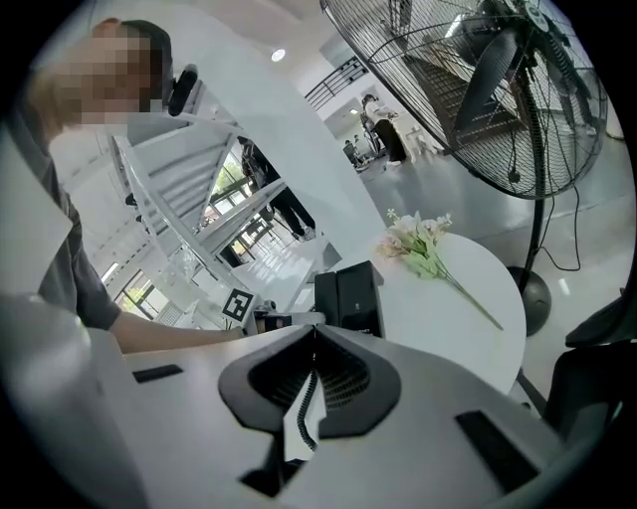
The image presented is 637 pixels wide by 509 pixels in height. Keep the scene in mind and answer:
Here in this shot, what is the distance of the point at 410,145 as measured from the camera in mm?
2038

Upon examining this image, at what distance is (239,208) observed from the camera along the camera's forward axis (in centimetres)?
49.5

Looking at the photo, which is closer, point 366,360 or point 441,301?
point 366,360

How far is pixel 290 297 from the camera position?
620mm

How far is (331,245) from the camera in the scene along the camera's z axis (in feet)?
2.754

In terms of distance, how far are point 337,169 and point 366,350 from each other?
62.1cm

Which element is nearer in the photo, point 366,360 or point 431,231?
point 366,360

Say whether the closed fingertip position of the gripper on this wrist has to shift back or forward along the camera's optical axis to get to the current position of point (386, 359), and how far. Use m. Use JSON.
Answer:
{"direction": "back", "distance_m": 0.048}

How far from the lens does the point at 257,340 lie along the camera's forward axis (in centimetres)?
7.6

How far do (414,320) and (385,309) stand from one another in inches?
2.36

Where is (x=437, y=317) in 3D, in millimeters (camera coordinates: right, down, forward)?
(193, 107, 196)

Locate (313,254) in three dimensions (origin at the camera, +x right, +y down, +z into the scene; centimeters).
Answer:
(-3.1, 1.4, 81.9)

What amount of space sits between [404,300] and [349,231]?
46.0 centimetres

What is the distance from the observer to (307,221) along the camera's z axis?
2027 mm

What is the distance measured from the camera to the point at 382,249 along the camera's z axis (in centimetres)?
32.1

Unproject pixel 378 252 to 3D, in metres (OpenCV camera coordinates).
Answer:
(0.134, -0.001, 0.323)

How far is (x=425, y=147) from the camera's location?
2.000 meters

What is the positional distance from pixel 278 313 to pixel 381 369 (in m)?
0.235

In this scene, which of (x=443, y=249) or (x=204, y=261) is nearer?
(x=443, y=249)

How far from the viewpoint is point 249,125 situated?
48.1cm

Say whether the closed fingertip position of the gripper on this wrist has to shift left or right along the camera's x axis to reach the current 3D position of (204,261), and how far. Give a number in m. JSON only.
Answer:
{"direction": "left", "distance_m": 0.323}

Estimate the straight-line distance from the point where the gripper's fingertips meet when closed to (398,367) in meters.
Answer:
0.069

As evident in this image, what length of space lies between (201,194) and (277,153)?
96.2 cm

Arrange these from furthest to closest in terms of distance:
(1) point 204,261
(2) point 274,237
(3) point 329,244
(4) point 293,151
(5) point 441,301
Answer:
(2) point 274,237, (3) point 329,244, (4) point 293,151, (1) point 204,261, (5) point 441,301

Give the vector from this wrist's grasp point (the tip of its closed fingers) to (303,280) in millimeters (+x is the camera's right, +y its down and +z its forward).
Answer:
(-65, 78, 573)

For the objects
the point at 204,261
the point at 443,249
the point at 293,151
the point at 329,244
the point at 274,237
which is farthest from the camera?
the point at 274,237

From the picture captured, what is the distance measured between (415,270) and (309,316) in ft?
0.756
